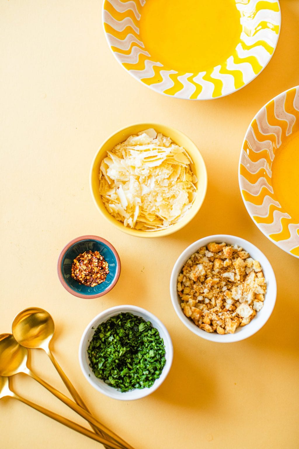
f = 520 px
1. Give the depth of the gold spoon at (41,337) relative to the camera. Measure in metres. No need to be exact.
0.59
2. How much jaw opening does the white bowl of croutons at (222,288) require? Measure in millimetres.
117
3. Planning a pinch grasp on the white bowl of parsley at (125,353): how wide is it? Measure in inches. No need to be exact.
4
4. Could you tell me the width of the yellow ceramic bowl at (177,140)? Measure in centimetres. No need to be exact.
13
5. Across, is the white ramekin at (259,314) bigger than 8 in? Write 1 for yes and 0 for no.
0
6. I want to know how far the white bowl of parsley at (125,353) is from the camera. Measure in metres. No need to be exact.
0.57
